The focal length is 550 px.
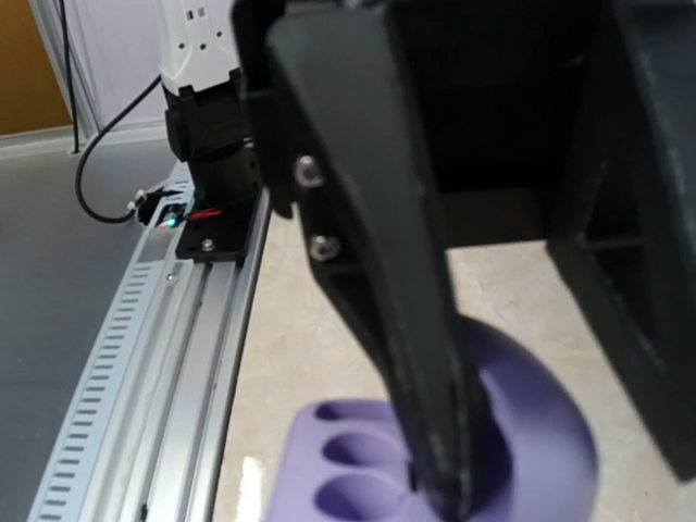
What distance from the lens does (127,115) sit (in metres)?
0.753

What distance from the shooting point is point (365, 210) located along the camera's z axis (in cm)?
7.6

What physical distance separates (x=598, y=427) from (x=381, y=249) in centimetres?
34.1

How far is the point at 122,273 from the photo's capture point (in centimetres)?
51.6

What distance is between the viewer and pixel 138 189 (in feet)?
2.079

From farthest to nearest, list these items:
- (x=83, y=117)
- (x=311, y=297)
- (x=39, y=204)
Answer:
1. (x=83, y=117)
2. (x=39, y=204)
3. (x=311, y=297)

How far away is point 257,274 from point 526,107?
413mm

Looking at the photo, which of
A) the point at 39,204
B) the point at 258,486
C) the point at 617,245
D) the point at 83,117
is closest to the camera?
the point at 617,245

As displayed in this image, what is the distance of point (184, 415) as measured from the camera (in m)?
0.389

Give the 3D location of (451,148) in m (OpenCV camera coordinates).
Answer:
(0.024, -0.025, 0.122)

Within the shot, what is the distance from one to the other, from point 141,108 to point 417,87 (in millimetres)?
735

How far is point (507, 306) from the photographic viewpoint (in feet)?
1.449

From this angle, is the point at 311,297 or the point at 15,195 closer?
the point at 311,297

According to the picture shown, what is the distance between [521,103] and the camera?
0.111m

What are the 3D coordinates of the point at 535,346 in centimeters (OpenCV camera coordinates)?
(14.7, 6.5, 40.8)

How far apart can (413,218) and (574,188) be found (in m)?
0.062

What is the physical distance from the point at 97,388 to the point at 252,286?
0.160 metres

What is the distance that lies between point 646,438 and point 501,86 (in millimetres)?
327

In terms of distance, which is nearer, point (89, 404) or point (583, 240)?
point (583, 240)

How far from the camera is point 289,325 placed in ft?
1.472

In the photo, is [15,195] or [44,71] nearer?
[15,195]

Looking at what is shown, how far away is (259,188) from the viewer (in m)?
0.585

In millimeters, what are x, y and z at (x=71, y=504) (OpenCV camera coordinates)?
(-185, 166, 338)
